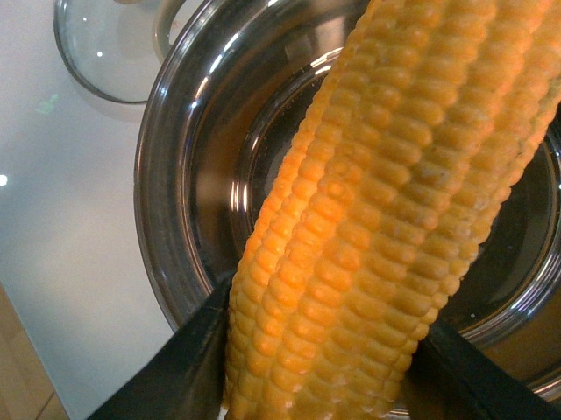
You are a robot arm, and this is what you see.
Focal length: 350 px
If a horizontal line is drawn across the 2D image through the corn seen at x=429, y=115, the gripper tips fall below it.
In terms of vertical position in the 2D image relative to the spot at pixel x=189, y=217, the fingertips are further down.
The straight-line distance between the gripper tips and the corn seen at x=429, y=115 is 5.8 cm.
